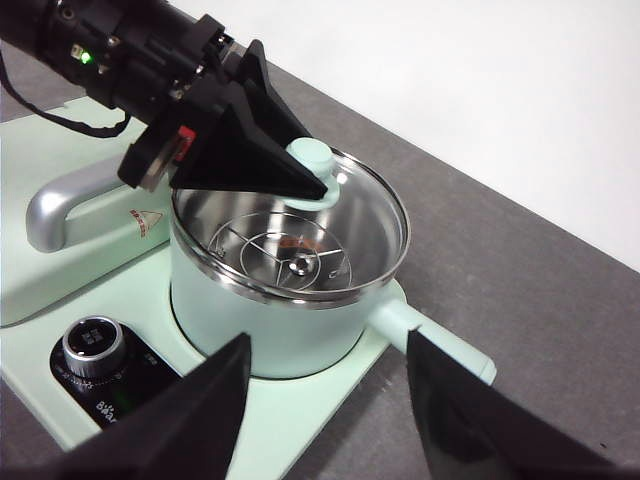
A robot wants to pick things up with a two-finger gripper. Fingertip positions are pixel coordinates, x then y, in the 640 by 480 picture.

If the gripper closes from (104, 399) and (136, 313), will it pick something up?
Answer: No

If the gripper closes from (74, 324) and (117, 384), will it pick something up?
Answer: Yes

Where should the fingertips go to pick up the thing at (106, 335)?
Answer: [[73, 307], [122, 404]]

